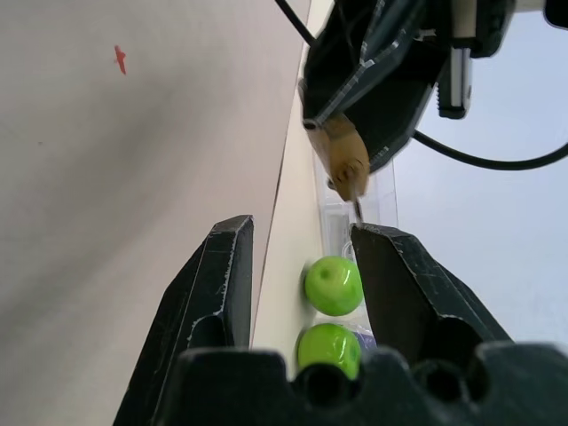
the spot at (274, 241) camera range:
35.6 centimeters.
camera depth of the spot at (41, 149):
14.2 centimeters.
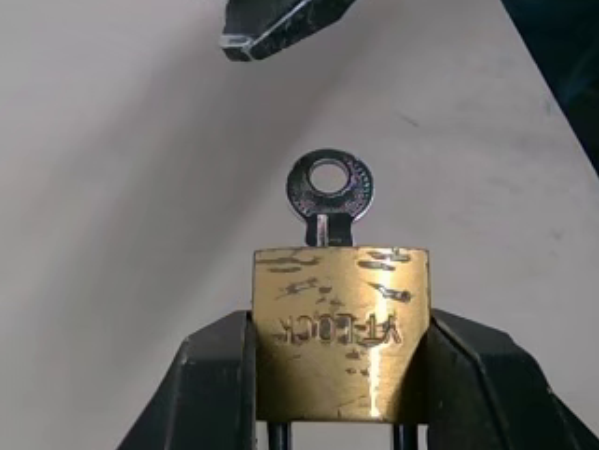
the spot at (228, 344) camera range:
8.6 centimeters.
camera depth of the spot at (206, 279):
20.5 centimeters.
